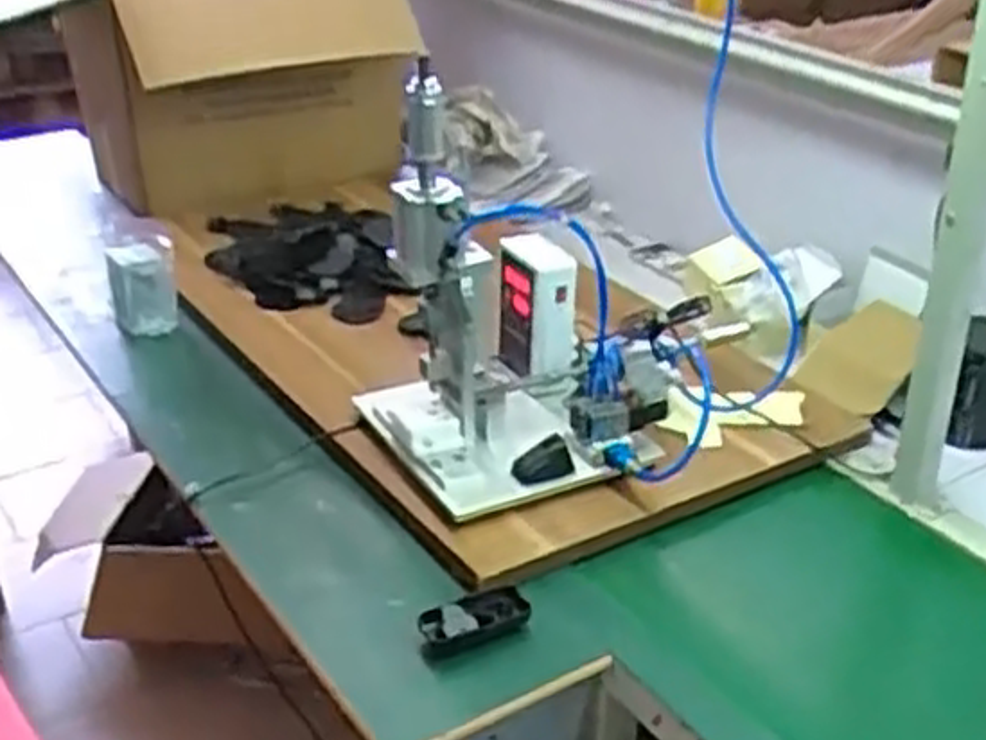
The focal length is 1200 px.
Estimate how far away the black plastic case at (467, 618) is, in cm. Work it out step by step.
Edge pixels: (421, 641), (529, 602)
Real size ~ 11.7 cm
Size in the image = sqrt((529 - 421)**2 + (641 - 602)**2) = 115 px
Distance = focal length * real size / size in the image = 1200 * 11.7 / 115 = 122.1 cm
